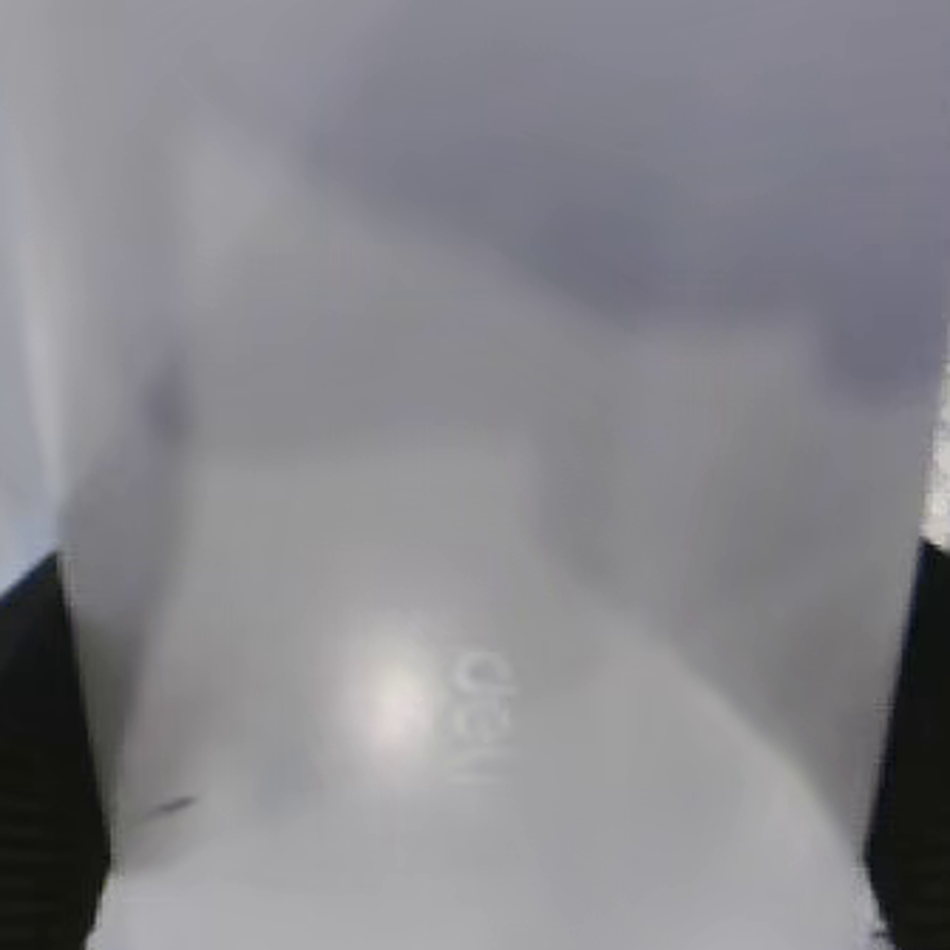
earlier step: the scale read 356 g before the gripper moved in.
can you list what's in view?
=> a shiny grey surface, faint raised lettering, black gripper parts
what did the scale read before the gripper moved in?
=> the scale read 356 g.
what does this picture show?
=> it's a blurry close-up of a smooth grey surface with a bright glare spot and faint lettering, with black gripper parts at the sides.
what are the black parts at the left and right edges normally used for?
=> gripping and holding objects
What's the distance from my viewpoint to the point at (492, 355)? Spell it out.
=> nine centimetres
